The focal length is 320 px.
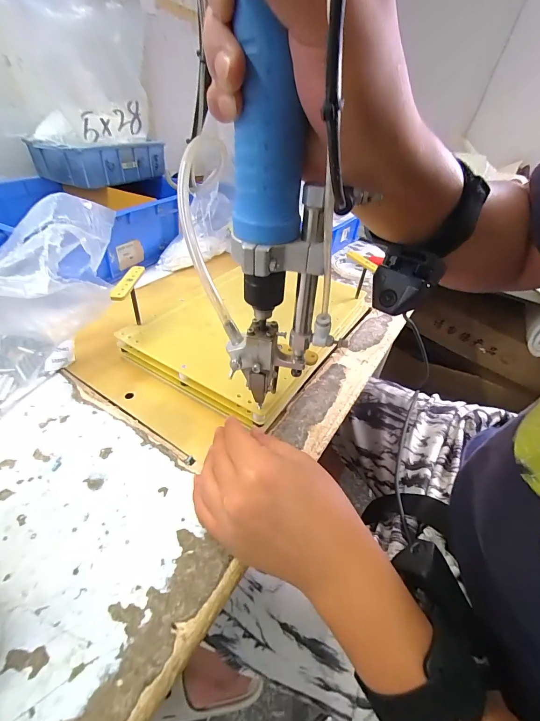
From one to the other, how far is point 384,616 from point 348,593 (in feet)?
0.073

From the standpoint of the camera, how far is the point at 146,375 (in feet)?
1.167

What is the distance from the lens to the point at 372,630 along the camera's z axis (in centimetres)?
18.3

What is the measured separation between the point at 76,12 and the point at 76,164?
0.175m

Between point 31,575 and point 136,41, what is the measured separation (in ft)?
2.527

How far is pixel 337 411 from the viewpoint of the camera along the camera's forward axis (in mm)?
342

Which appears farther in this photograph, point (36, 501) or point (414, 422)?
point (414, 422)

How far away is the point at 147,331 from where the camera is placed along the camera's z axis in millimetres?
362

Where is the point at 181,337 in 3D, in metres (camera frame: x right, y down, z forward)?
(-0.098, -0.025, 0.355)

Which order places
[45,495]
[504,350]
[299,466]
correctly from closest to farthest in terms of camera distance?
[299,466], [45,495], [504,350]

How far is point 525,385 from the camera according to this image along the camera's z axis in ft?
2.961

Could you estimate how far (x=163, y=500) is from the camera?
25.0cm

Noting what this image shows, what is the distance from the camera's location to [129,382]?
1.137 feet

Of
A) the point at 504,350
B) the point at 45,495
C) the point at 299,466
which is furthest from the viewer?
the point at 504,350

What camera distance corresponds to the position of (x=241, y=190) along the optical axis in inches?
6.58

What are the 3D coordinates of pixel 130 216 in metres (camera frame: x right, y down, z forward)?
(-0.206, -0.212, 0.473)

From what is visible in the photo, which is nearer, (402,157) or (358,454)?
(402,157)

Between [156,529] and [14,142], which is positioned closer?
[156,529]

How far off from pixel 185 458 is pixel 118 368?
14.8 centimetres

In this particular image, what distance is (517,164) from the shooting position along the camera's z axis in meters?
1.102

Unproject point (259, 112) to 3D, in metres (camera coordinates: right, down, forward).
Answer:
(-0.004, -0.109, 0.142)

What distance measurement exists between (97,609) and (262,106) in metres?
0.286

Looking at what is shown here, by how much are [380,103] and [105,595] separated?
0.988 feet
